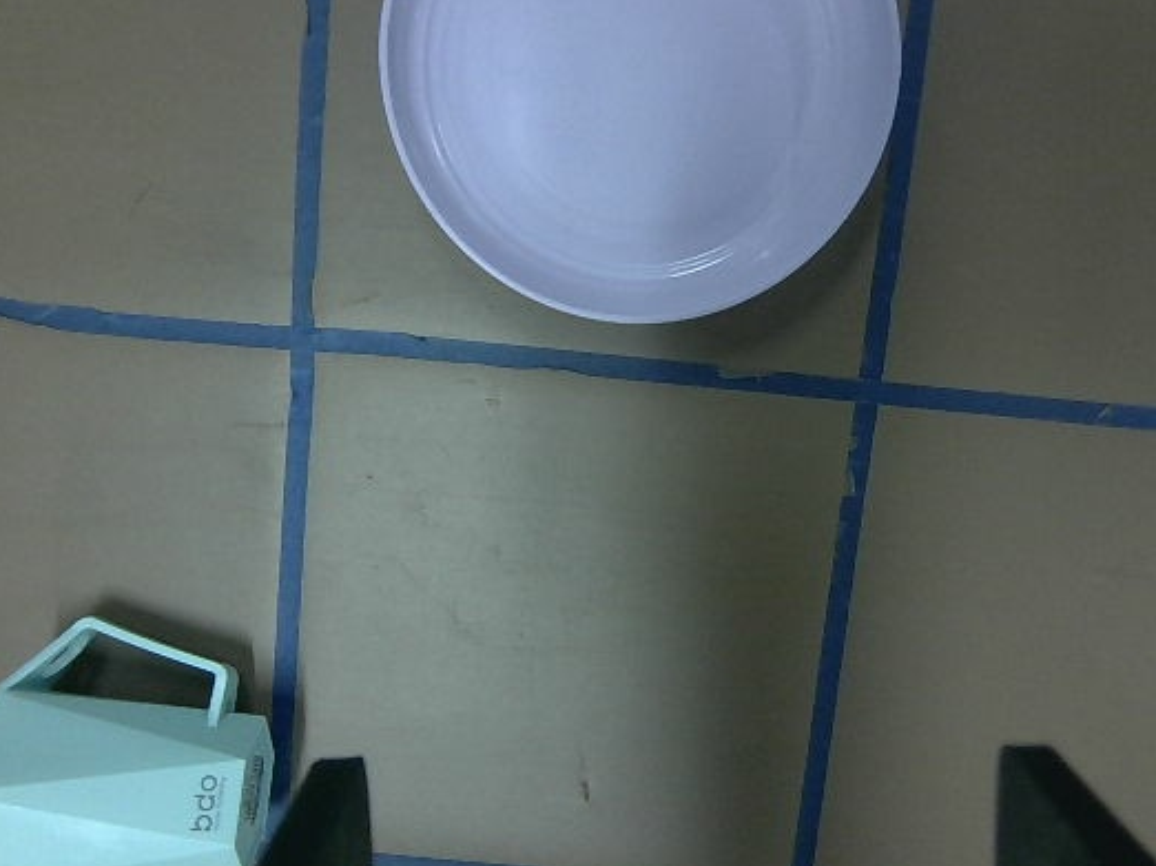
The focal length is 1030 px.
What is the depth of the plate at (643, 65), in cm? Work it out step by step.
Physical size ≈ 19.9 cm
Edge pixels: (384, 97), (895, 97)
Size in pixels = 895 - 384 = 511 px
Depth = focal length * physical size / size in pixels = 1030 * 19.9 / 511 = 40.1 cm
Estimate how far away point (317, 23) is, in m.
0.417
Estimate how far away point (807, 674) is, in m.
0.461
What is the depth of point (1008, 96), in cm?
42.1
